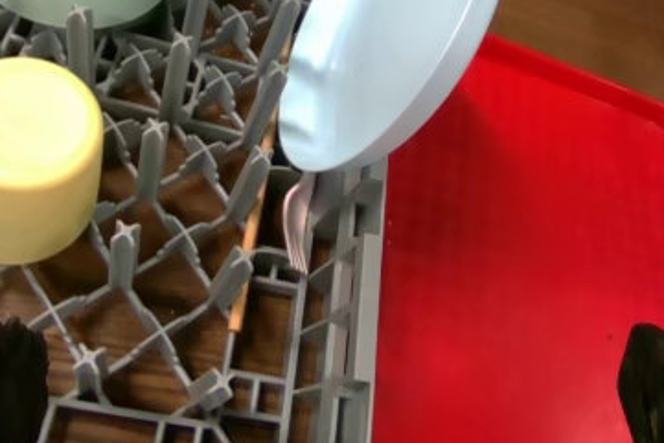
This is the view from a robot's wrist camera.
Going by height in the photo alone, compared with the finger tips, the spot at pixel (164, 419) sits lower.
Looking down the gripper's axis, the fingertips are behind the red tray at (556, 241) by 290mm.
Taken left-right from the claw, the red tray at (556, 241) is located 163mm right.
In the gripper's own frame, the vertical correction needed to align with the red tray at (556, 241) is 183mm down.
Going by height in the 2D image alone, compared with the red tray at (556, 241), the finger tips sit lower.
